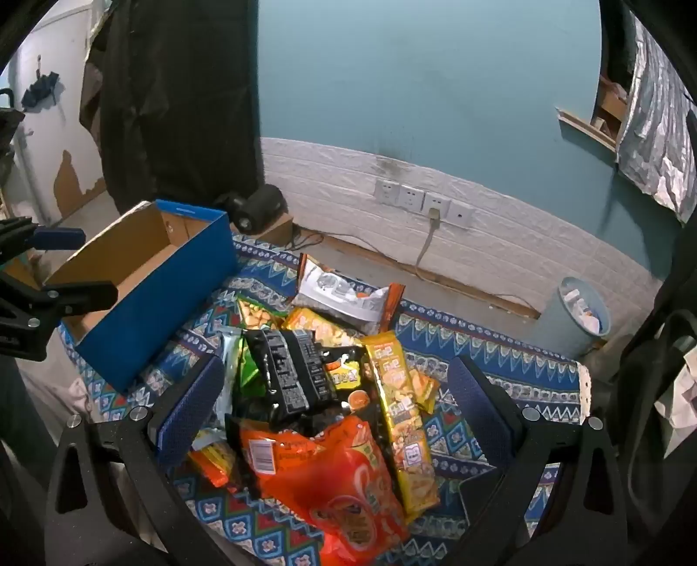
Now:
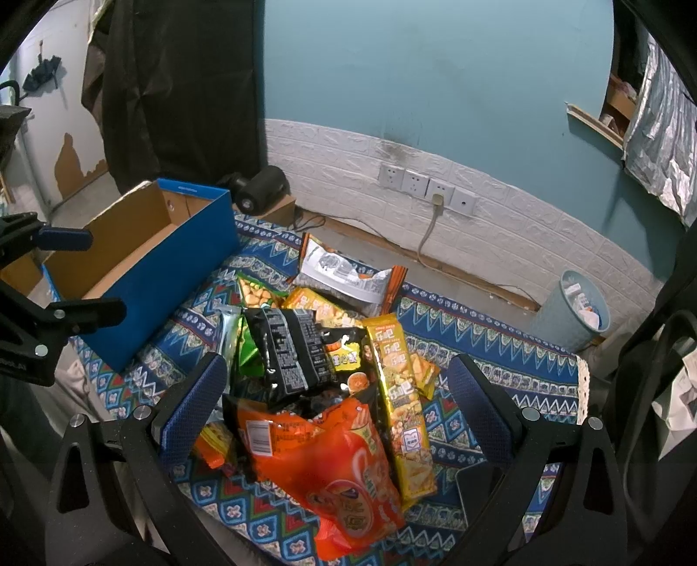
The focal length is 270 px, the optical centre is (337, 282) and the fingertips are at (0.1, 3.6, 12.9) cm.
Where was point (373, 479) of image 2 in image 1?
[375, 494]
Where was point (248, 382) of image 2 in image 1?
[249, 403]
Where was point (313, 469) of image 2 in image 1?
[315, 485]
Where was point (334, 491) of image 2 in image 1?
[337, 507]
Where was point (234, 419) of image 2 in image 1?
[237, 439]
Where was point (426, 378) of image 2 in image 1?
[426, 393]
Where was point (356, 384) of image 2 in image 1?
[357, 402]
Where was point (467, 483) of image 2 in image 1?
[470, 493]
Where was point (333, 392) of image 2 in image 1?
[334, 410]
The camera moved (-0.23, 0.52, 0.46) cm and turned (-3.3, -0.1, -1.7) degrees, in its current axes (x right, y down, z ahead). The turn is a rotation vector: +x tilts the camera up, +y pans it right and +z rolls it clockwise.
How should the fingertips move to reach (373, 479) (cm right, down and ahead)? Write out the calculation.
Match in image 1: (375, 494)
Lens distortion: too large to triangulate
Estimated depth ≈ 17.7 cm
Right of the camera ≈ 2.9 cm
Down from the camera ≈ 16.3 cm
Offset = (right, down, depth) - fingertips = (2.9, 16.3, 17.7) - (0.1, 3.6, 12.9) = (2.8, 12.7, 4.8) cm
Would closing now pinch that exact spot? no
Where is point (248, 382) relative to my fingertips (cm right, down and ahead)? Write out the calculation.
Match in image 1: (249, 403)
Lens distortion: too large to triangulate
Estimated depth ≈ 30.0 cm
Right of the camera ≈ -10.9 cm
Down from the camera ≈ 12.3 cm
Offset = (right, down, depth) - fingertips = (-10.9, 12.3, 30.0) - (0.1, 3.6, 12.9) = (-11.0, 8.7, 17.1) cm
Would closing now pinch that exact spot? no
